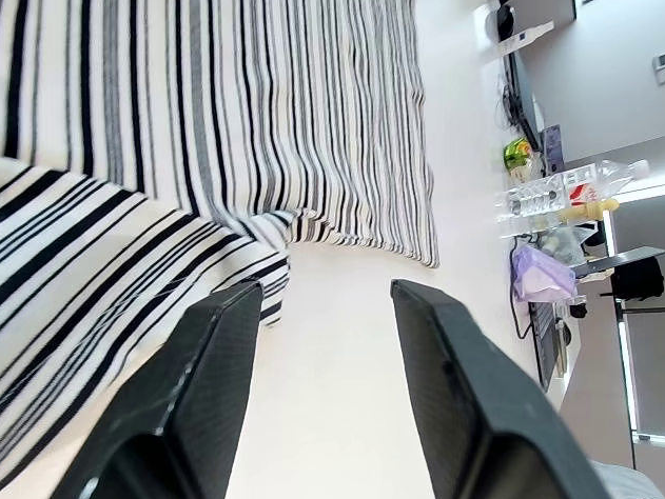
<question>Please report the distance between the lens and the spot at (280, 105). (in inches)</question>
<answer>7.8 inches</answer>
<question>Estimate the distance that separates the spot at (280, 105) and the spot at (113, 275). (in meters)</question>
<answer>0.136 meters</answer>
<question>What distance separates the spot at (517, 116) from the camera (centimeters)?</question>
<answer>90.4 centimeters</answer>
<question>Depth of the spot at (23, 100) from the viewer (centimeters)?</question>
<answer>10.3 centimeters</answer>
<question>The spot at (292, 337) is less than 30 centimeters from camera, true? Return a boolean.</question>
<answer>True</answer>
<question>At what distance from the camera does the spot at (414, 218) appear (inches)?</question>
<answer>12.7 inches</answer>
